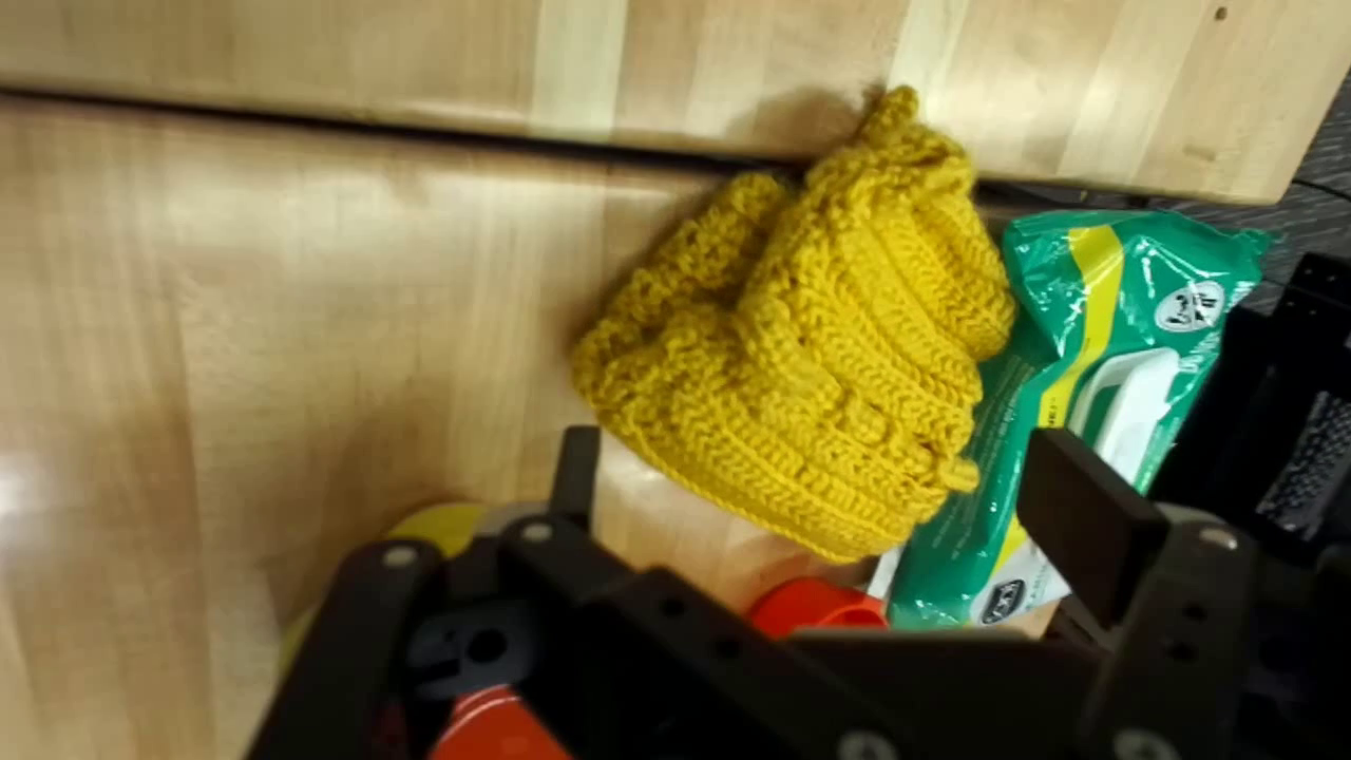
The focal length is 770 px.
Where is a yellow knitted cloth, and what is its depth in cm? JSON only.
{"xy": [781, 352], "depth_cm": 22.9}
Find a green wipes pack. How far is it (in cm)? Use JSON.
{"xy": [1133, 278], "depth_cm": 33.5}
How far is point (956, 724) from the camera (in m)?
0.08
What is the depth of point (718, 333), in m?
0.25
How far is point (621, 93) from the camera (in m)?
0.25
